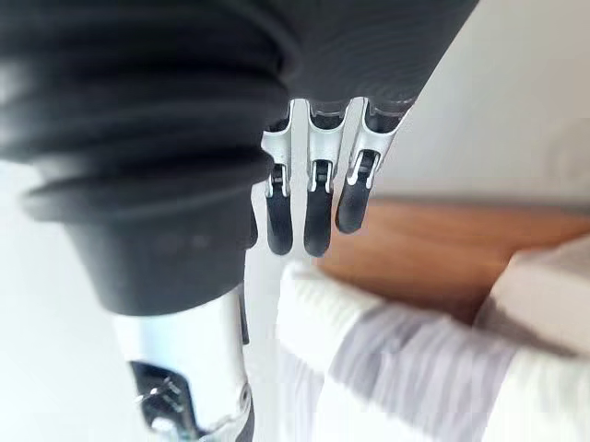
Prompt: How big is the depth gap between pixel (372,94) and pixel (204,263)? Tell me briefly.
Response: By about 0.025 metres.

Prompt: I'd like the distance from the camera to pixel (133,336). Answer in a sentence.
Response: It's 0.063 metres away.

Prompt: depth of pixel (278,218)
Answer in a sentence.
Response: Its depth is about 0.157 metres.

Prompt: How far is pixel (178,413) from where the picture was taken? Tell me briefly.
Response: About 0.068 metres from the camera.

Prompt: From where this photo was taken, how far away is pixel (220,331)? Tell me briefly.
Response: 0.067 metres, roughly.

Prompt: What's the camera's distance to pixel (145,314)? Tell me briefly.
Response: Somewhere near 0.060 metres.

